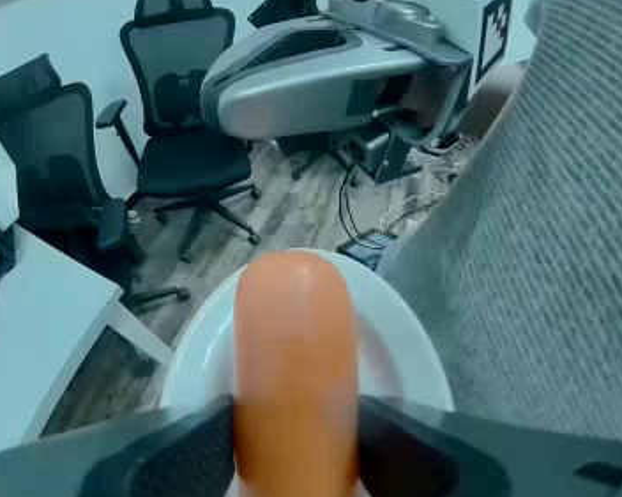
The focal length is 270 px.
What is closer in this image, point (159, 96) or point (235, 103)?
point (235, 103)

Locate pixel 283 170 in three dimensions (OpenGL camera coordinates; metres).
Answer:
(-0.191, 0.557, -1.857)

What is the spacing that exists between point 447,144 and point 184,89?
7.171ft

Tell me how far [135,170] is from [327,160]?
53.05 inches

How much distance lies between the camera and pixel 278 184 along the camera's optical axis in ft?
5.780

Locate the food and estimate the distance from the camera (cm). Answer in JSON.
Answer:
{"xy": [294, 379], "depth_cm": 8.0}

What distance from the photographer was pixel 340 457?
0.243 ft

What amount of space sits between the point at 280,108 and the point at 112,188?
1734 millimetres

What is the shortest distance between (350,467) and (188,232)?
144.1 centimetres

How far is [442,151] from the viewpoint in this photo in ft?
7.262

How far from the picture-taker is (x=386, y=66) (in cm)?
9.7

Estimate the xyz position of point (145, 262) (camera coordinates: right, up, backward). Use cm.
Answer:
(-90.0, -7.0, -129.7)

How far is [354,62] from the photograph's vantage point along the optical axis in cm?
9.5

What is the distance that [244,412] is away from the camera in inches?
3.14

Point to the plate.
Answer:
(412, 351)

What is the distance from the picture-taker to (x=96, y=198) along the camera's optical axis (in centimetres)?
81.6

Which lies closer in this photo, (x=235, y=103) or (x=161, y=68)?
(x=235, y=103)

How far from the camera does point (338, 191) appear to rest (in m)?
1.764

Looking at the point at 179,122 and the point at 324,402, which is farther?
the point at 179,122
